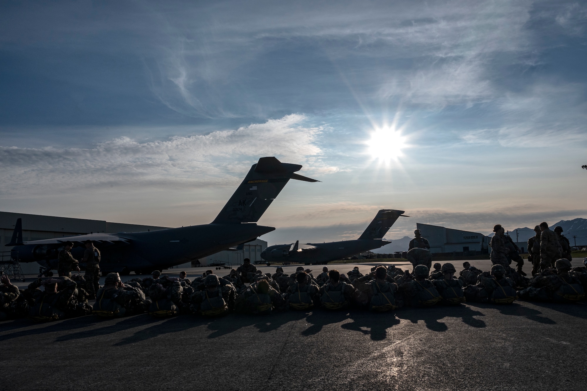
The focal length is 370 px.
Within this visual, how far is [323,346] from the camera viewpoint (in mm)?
5969

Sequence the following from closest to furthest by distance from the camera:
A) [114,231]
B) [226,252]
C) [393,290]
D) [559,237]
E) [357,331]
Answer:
[357,331]
[393,290]
[559,237]
[114,231]
[226,252]

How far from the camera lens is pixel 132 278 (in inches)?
917

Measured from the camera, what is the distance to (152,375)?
4.73 meters

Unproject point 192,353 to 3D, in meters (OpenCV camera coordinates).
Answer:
(-1.54, 2.43, 5.73)

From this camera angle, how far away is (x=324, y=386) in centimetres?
413

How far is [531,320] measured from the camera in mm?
7531

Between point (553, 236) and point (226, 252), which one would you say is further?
point (226, 252)

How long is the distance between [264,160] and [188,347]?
56.2ft

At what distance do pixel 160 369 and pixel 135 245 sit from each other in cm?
2227

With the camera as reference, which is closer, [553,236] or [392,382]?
[392,382]

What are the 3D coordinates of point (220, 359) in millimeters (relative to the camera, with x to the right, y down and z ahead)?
(-1047, 2351, 5367)

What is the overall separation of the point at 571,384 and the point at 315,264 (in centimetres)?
4130

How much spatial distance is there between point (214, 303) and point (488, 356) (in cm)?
606

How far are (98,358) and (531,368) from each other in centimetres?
592

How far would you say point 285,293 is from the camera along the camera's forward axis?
1042 centimetres

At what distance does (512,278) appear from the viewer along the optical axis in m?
11.7

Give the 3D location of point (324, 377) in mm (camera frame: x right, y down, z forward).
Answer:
(369, 2157, 4418)

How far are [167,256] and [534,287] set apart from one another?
20881 mm

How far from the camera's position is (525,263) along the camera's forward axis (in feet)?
109

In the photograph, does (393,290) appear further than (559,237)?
No

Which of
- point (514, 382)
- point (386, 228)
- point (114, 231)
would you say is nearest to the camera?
point (514, 382)

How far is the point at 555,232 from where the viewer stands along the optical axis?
592 inches
